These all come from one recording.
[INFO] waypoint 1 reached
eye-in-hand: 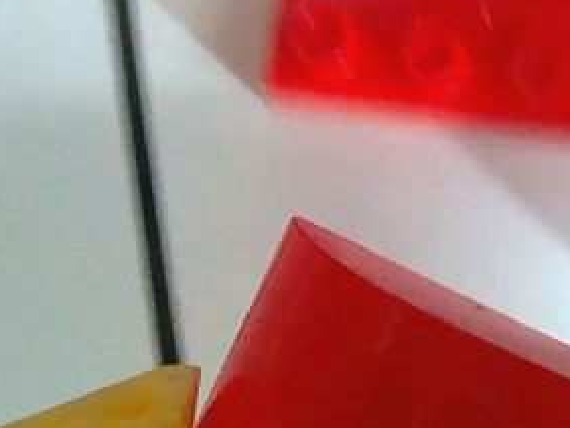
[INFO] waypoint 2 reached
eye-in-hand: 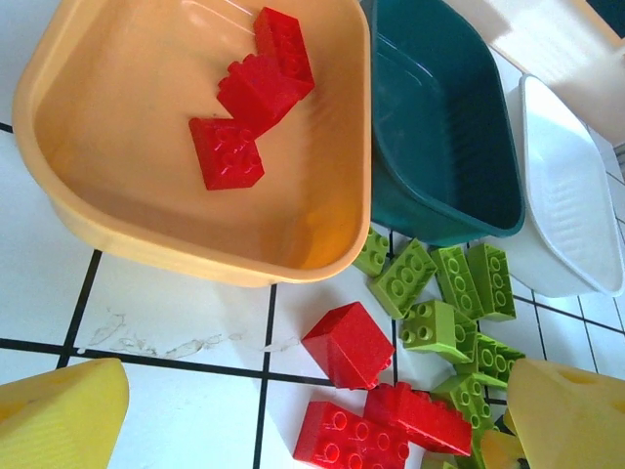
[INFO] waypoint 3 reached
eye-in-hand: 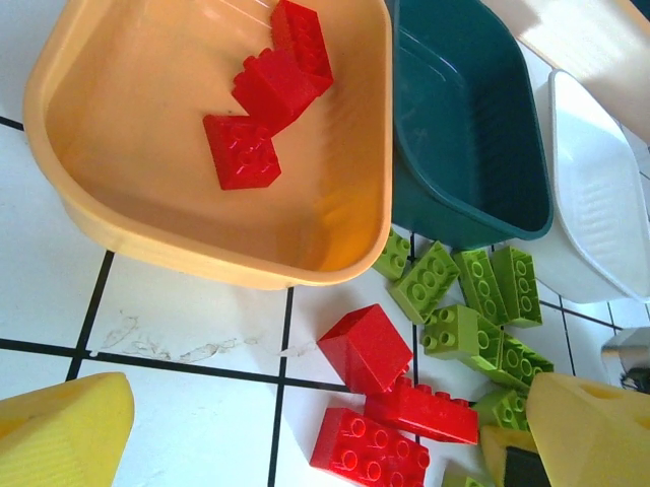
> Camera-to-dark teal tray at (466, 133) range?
Its depth is about 0.400 m.
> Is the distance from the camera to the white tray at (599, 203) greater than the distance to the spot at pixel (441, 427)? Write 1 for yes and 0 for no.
1
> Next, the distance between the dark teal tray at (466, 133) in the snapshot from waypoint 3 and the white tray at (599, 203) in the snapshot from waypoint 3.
Looks like 0.205 m.
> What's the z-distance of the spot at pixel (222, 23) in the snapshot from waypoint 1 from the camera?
Somewhere near 0.135 m.
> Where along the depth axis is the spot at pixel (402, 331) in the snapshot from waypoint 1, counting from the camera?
I'd say 0.077 m.
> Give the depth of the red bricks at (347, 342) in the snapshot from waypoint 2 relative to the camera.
Roughly 0.218 m.
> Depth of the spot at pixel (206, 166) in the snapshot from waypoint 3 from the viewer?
About 0.236 m.
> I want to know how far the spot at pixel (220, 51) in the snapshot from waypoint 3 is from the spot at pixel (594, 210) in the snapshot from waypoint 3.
About 0.447 m.
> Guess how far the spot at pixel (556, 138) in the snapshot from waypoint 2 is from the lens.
It's about 0.493 m away.
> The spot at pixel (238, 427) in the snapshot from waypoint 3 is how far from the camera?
Roughly 0.201 m.
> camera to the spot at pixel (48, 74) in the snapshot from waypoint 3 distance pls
It's 0.143 m away.
